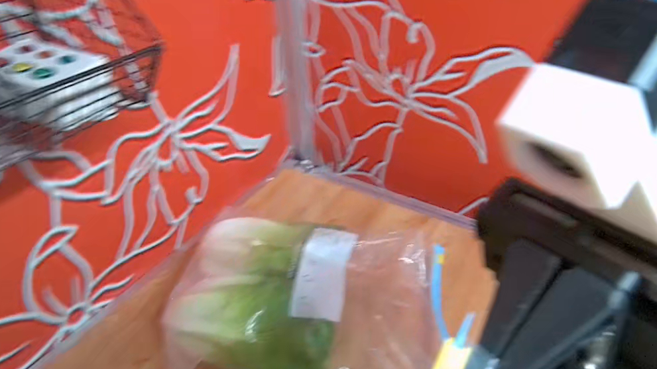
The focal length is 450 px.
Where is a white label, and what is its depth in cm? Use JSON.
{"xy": [327, 248], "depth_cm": 52.3}
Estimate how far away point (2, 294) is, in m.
0.47
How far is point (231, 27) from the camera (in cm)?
65.4
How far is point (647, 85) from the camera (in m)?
0.12
